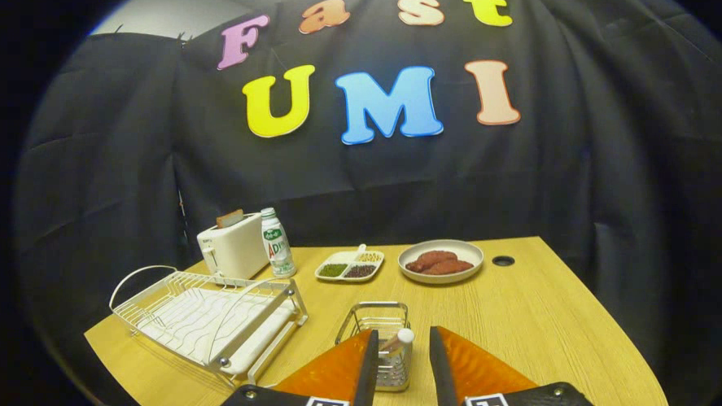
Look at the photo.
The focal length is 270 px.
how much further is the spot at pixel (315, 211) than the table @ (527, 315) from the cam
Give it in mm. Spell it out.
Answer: Six hundred twenty-seven millimetres.
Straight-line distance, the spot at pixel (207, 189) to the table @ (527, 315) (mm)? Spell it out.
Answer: One thousand one hundred seventy-nine millimetres.
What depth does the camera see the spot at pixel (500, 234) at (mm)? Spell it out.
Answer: Eight hundred forty-two millimetres.
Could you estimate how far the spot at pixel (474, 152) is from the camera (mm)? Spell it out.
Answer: Eight hundred thirty-six millimetres.
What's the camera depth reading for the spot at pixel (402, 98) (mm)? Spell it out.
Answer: Eight hundred forty-nine millimetres.
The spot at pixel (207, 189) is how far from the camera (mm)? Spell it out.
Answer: One thousand seven millimetres.
